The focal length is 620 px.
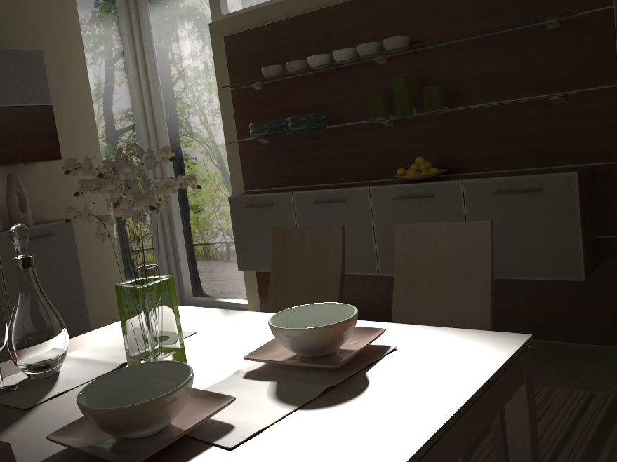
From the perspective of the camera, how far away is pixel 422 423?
1.17 m

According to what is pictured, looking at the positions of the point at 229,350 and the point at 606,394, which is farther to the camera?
the point at 606,394

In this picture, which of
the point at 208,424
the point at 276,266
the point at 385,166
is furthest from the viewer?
the point at 385,166

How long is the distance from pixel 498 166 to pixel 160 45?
3.27 meters

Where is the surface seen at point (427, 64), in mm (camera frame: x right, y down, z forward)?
(744, -1038, 3869)

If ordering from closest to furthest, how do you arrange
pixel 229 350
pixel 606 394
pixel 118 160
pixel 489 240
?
1. pixel 118 160
2. pixel 229 350
3. pixel 489 240
4. pixel 606 394

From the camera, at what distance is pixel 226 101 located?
196 inches

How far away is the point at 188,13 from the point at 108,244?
2053 millimetres

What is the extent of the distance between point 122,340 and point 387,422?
1089 millimetres

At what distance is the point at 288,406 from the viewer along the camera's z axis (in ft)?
4.32

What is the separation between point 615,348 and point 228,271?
10.4 feet

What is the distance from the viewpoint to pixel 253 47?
467cm

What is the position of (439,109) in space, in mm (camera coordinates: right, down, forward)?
(776, -722, 3670)

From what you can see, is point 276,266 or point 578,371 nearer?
point 276,266

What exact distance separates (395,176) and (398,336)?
2200mm

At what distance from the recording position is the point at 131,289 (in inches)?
61.9

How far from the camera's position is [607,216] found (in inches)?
134

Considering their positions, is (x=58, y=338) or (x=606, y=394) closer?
(x=58, y=338)

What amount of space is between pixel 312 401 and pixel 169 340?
0.47 m

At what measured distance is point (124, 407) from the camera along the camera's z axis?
1160mm

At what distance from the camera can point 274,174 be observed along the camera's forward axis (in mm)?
4766

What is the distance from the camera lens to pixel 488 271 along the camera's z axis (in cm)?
205

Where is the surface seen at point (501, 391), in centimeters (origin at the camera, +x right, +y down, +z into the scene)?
(44, 37, 142)
